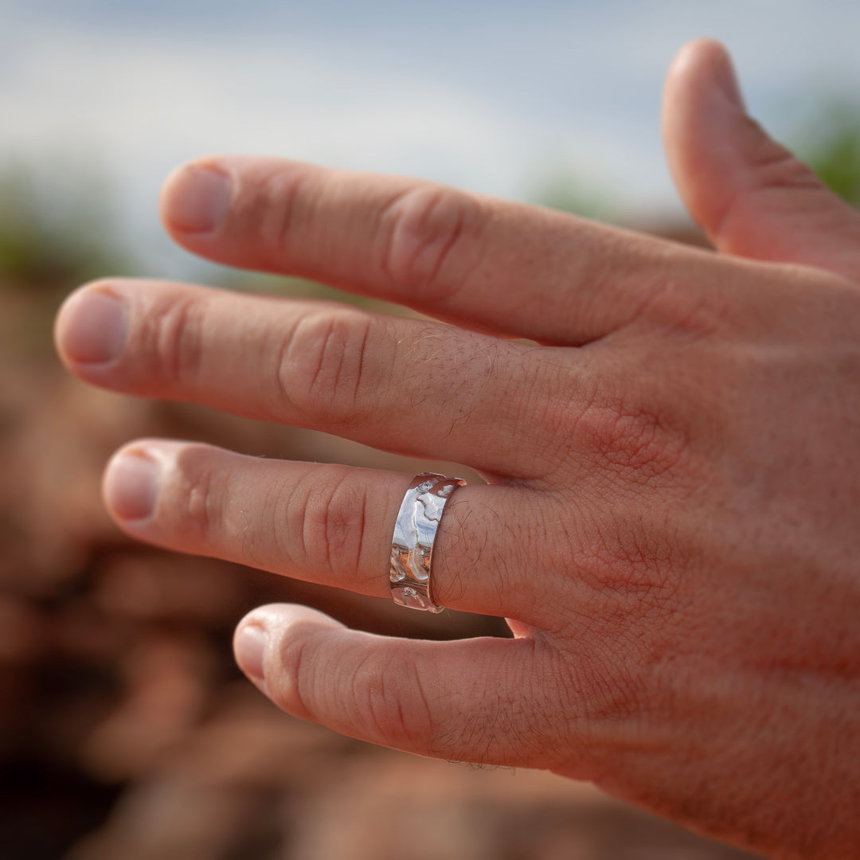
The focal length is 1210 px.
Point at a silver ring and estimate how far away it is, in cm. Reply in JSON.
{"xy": [418, 539], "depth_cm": 19.6}
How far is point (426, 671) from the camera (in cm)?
19.9
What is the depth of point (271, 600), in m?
0.22
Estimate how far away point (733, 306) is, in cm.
20.8
